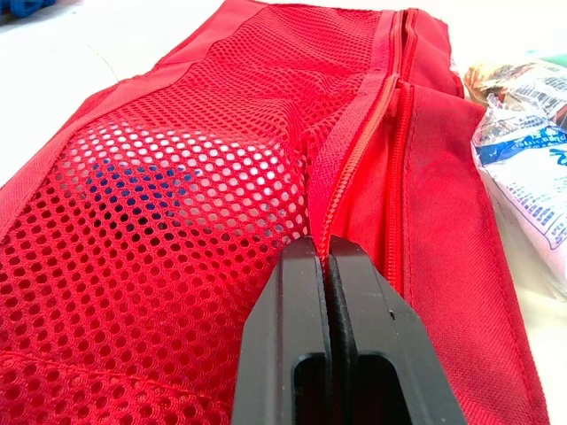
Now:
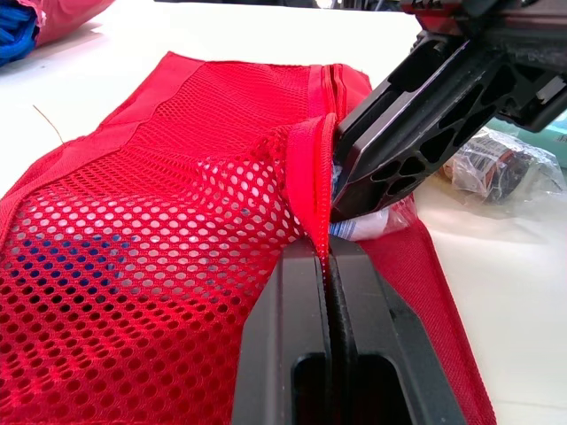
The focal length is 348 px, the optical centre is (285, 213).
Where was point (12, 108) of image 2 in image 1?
[47, 52]
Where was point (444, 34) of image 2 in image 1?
out of view
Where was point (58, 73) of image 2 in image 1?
[89, 17]
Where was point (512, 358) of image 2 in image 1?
out of view
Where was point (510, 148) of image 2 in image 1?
out of view
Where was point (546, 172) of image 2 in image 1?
out of view
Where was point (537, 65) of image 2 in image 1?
out of view
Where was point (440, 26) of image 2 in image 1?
out of view
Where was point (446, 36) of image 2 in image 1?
out of view
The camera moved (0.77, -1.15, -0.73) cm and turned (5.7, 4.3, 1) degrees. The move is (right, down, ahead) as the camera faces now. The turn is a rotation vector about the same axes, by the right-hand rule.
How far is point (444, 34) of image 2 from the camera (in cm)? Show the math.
Match in image 1: out of view, so can't triangulate
Estimated depth ~ 11.2 cm
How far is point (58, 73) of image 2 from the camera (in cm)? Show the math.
Match in image 1: (89, 17)
Lens distortion: small
Without the rotation = (89, 17) rotated by (-5.7, -4.3, -1) degrees = (61, 56)
Disparity in y = 56 - 73 = -17 px
Pixels from centre = 56 - 213 = -157 px
Depth = (focal length * move down - pixels from centre * move ahead) / disparity = (348 * (-1.15) - (-157) * (-0.73)) / (-17) = (-400.2 - 114.61) / (-17) = -514.81 / (-17) = 30.3 cm
